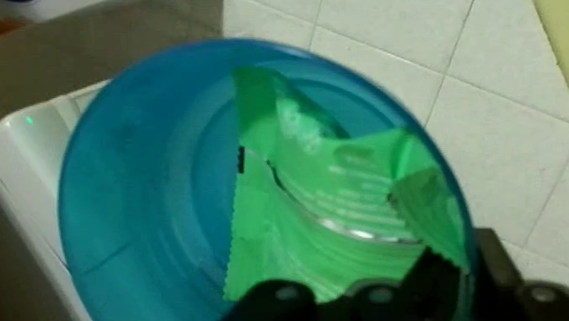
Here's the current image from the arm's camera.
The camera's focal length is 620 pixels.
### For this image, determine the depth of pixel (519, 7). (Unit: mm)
about 421mm

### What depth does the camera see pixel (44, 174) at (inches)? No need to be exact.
about 12in

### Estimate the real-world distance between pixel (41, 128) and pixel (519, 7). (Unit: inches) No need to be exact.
about 12in

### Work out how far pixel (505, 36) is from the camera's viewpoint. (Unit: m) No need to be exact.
about 0.43m

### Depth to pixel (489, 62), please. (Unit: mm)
about 442mm

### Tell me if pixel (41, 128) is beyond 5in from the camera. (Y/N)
Y

